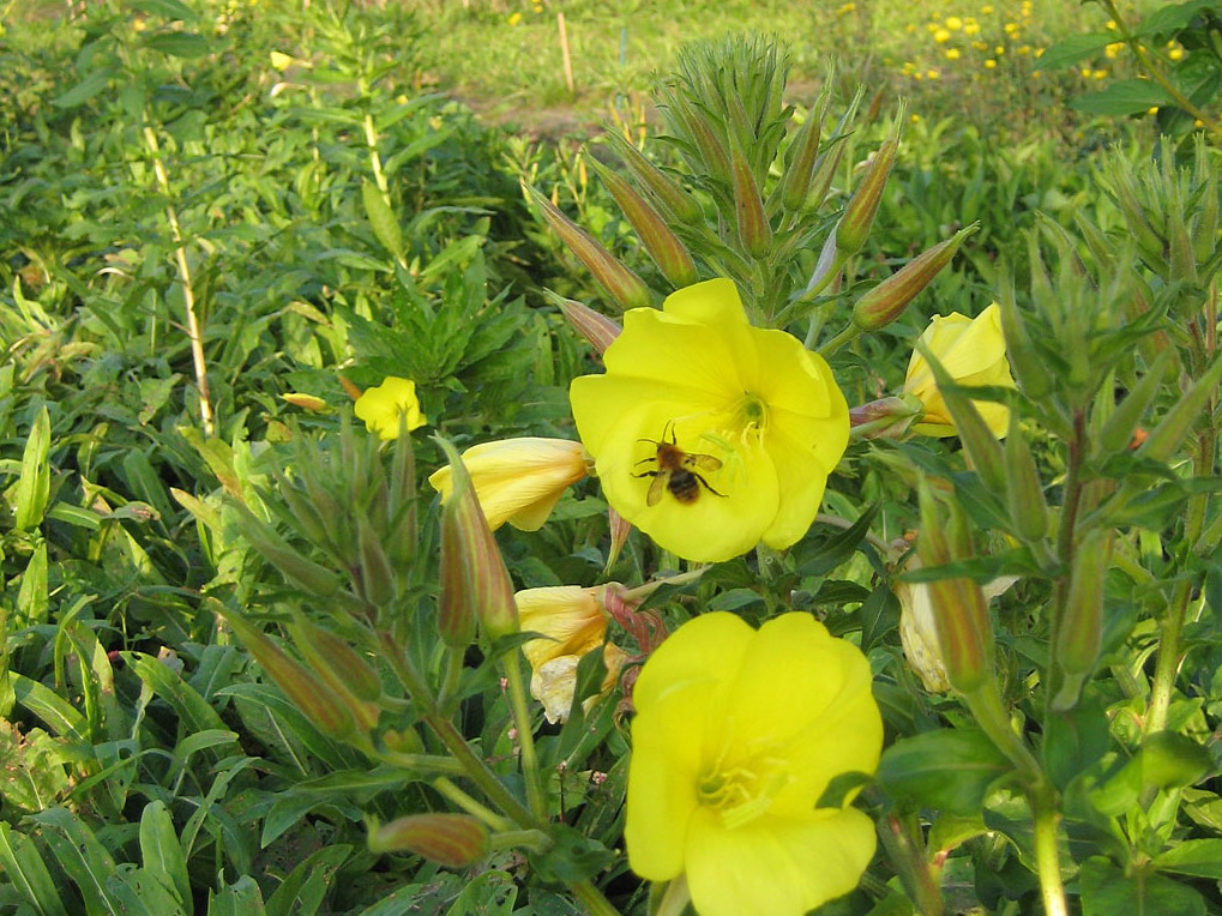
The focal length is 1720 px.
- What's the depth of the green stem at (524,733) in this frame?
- I'd say 39.6 centimetres.
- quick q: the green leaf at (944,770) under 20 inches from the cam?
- Yes.
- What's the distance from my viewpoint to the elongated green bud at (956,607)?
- Its depth is about 35.5 centimetres.
